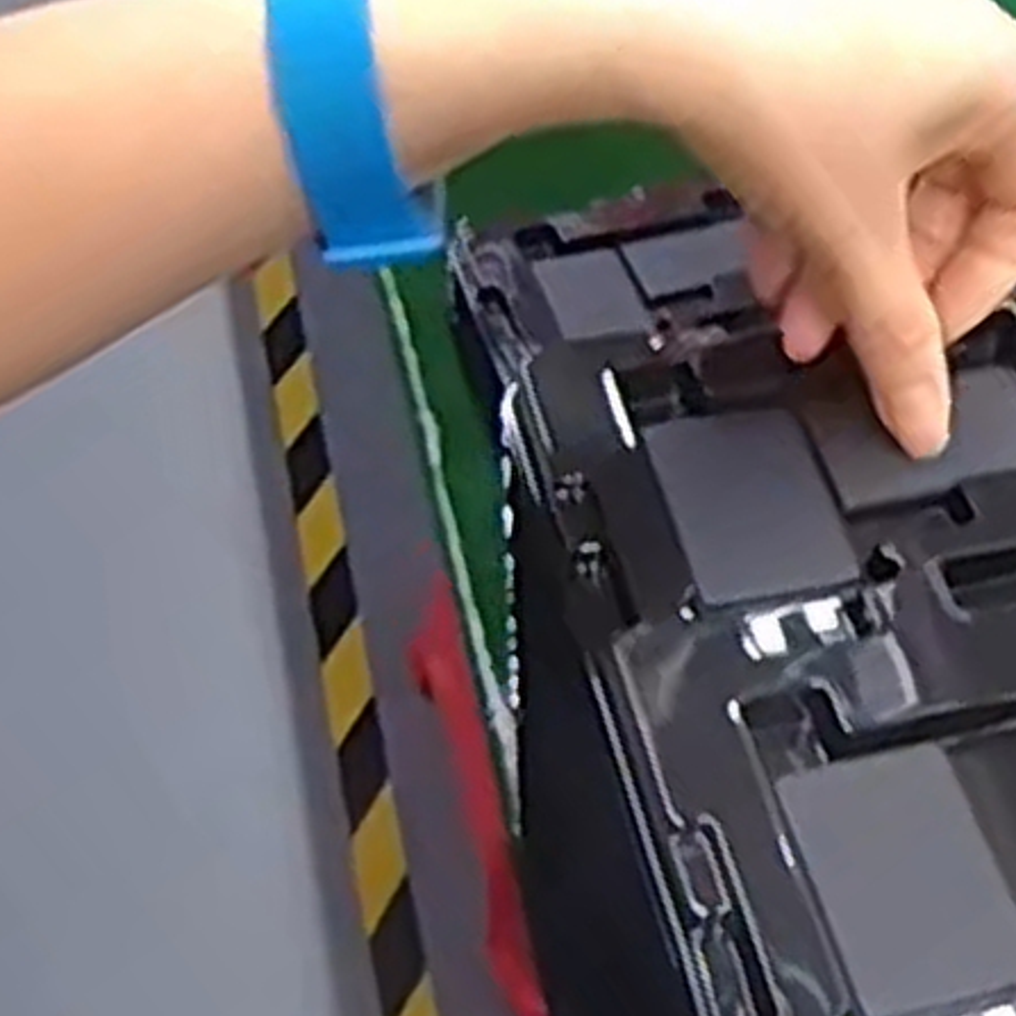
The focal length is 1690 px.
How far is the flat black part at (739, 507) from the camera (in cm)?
37.5
